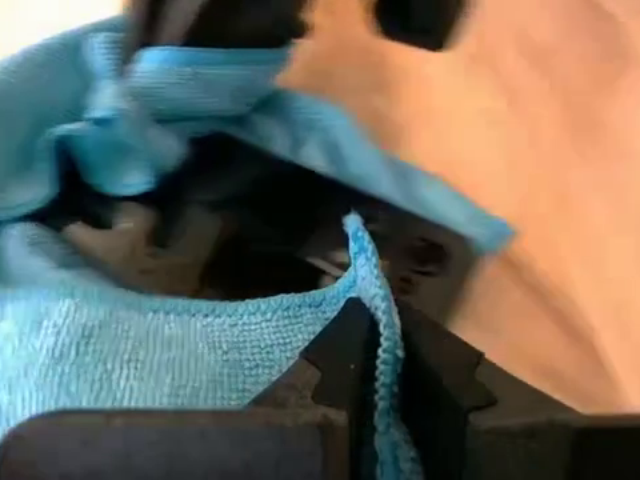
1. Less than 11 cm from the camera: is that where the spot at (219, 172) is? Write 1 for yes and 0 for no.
0
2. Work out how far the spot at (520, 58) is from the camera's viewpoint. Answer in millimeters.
That's 216 mm.
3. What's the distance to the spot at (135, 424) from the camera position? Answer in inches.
That's 1.4 in.
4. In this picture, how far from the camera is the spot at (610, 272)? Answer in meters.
It's about 0.129 m away.
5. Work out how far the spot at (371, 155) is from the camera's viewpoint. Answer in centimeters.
Somewhere near 16.7 cm.
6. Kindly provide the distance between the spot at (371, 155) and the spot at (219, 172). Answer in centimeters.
They're about 5.9 cm apart.
